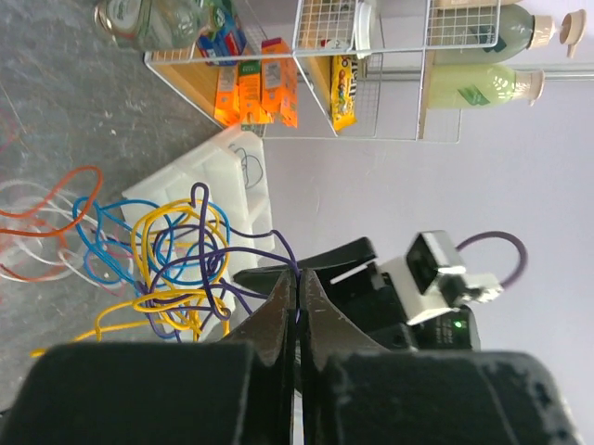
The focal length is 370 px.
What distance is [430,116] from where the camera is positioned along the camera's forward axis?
3.066 feet

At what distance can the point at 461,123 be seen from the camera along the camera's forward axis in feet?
2.990

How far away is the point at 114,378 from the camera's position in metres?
0.032

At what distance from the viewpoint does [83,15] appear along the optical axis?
0.443m

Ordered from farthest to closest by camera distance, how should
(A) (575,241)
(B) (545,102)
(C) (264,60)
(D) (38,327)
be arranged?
(B) (545,102)
(A) (575,241)
(C) (264,60)
(D) (38,327)

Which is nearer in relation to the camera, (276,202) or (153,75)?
(153,75)

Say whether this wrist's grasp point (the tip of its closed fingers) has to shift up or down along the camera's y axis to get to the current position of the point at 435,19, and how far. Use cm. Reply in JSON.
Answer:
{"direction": "up", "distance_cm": 27.4}

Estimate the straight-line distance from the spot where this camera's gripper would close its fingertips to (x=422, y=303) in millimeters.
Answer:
186

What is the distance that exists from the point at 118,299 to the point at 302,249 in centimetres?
51.7

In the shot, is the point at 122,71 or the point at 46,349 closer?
the point at 46,349

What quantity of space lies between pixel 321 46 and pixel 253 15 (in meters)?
0.324

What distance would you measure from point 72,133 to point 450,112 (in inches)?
32.76

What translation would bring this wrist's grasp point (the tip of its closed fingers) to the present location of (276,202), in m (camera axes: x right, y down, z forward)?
(-0.072, -0.077, 0.868)

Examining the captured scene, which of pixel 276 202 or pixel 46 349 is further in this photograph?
pixel 276 202

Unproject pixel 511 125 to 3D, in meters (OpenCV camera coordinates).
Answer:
(0.509, -0.238, 0.878)

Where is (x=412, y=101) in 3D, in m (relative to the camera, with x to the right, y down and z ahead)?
(0.288, -0.321, 0.952)

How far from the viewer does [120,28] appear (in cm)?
44.3

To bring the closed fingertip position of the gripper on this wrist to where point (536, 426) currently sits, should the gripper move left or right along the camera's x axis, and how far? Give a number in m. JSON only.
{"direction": "right", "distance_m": 0.021}

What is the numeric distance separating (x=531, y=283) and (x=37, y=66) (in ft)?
3.183

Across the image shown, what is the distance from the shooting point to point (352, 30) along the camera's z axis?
1.629ft

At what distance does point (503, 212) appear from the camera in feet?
2.816

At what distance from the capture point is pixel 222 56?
64.9cm

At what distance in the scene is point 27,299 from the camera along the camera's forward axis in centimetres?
41.2

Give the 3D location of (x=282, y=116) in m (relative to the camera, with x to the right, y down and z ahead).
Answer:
(-0.040, -0.210, 0.714)

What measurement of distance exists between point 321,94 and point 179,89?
24.5 centimetres

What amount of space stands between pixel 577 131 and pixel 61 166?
3.364 ft

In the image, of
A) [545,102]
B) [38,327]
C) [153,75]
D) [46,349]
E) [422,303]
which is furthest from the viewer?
[545,102]
